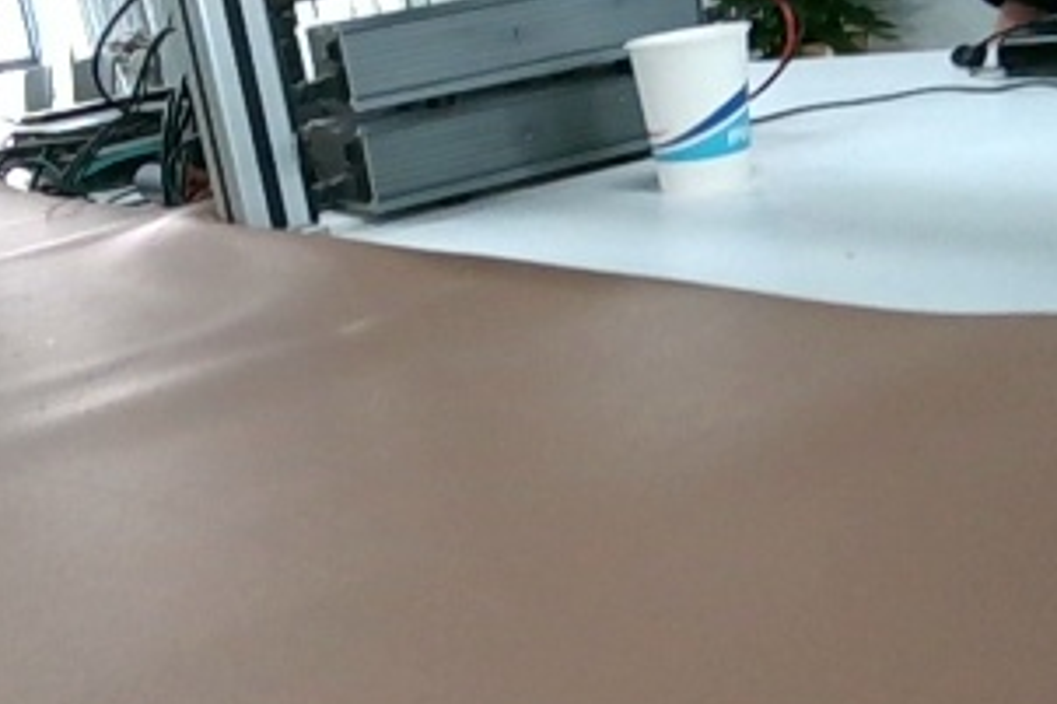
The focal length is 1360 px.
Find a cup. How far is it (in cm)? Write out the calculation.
Position in the image: (691, 75)
Edge pixels: (647, 119), (747, 101)
Span in the image = sqrt((747 - 647)^2 + (119 - 101)^2) = 102 px
Real span ≈ 5.5 cm
Depth = focal length * real span / span in the image = 1360 * 5.5 / 102 = 73.3 cm
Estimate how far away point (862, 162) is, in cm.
75.2
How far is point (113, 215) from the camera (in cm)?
102.1
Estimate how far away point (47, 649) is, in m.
0.300
